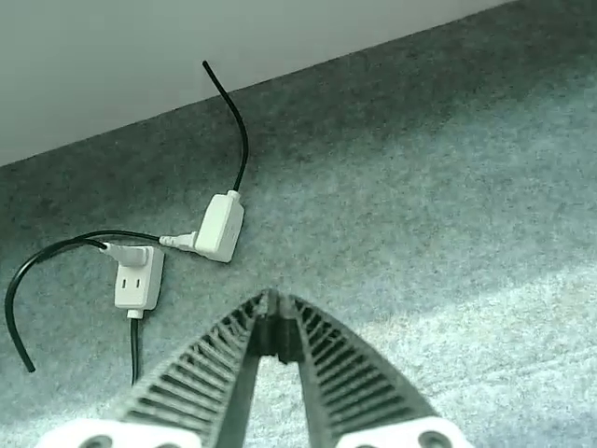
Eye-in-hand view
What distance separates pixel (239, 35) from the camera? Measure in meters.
0.357
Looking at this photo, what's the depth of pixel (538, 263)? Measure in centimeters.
30.6
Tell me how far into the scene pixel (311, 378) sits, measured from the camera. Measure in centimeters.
9.5
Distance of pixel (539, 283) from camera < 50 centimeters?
yes
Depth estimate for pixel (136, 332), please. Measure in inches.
13.1
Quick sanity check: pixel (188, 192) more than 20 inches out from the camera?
no
